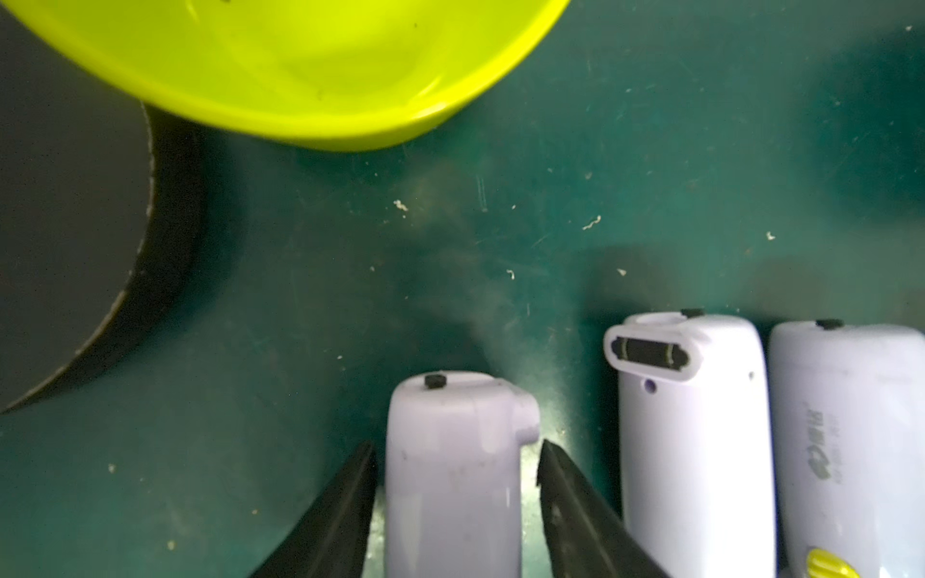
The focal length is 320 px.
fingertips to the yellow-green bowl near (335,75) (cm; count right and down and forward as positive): [-3.6, -9.5, +4.8]
